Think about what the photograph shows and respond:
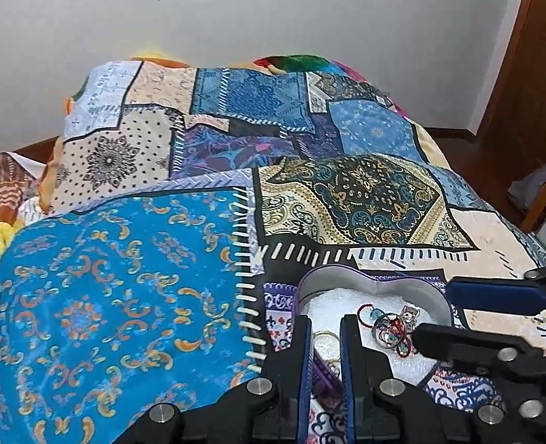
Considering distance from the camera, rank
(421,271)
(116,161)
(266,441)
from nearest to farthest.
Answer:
(266,441) → (421,271) → (116,161)

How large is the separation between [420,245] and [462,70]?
1.945 meters

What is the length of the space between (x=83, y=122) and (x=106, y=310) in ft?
1.463

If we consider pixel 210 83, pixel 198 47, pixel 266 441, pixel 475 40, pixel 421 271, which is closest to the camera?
pixel 266 441

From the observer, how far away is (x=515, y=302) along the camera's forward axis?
11.2 centimetres

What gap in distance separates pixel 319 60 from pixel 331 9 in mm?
766

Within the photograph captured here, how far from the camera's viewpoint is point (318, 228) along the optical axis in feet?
0.850

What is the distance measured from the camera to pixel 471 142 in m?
1.910

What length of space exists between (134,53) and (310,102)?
0.922m

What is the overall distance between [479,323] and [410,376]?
0.115 metres

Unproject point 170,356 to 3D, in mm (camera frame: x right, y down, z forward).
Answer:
(-63, 77, 170)

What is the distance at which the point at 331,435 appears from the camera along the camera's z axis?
0.500ft

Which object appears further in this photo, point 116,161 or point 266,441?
point 116,161

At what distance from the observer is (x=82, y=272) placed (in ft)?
0.683

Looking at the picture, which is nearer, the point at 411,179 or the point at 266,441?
the point at 266,441

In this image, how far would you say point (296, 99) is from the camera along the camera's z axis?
68.1 cm

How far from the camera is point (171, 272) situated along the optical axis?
22.5cm

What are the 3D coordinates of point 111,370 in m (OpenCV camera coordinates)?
(-0.098, 0.082, 0.153)

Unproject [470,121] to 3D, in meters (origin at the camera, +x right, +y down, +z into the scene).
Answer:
(1.391, -0.769, 1.905)

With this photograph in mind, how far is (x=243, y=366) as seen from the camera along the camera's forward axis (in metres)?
0.169

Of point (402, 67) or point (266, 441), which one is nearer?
point (266, 441)

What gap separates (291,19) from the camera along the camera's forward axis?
1.219 metres

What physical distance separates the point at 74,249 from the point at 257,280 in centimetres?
15.6
